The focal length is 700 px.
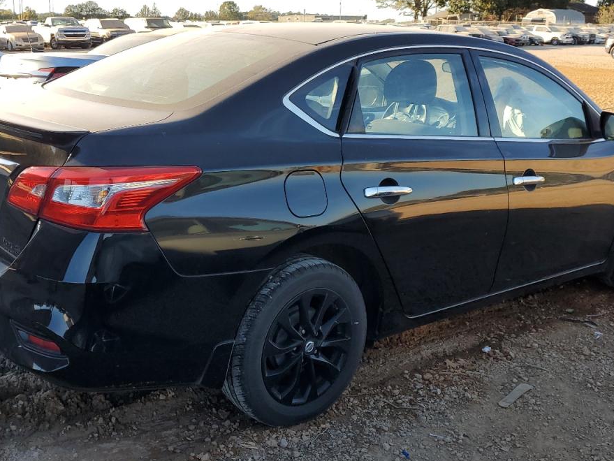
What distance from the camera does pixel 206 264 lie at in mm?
2579

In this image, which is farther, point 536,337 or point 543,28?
point 543,28

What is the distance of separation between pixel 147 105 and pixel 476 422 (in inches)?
80.6

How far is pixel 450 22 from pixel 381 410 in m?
77.2

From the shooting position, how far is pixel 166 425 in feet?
10.1

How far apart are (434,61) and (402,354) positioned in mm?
1568

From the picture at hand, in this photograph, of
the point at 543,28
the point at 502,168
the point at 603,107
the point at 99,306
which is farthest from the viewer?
the point at 543,28

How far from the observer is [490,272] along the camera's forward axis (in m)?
3.72

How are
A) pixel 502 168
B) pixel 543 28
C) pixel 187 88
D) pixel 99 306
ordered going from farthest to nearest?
pixel 543 28
pixel 502 168
pixel 187 88
pixel 99 306

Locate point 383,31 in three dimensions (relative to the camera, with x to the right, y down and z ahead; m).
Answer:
(0.38, -0.99, 3.49)

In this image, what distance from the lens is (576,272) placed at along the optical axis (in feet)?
14.2

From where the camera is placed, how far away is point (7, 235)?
2597 millimetres

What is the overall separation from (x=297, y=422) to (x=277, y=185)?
1062 mm

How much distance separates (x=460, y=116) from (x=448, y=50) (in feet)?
1.17

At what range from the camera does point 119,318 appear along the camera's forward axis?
97.2 inches

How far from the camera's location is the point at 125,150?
2.45 m

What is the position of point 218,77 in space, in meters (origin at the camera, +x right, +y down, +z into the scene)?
(-0.38, -0.66, 2.99)

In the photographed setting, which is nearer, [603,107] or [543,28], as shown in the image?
[603,107]

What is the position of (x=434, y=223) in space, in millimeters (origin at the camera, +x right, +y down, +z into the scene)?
(591, -32, 3294)

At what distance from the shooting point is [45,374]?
2.53 m

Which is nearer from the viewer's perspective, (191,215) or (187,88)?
(191,215)

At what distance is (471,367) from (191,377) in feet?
5.63

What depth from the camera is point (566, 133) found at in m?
4.12
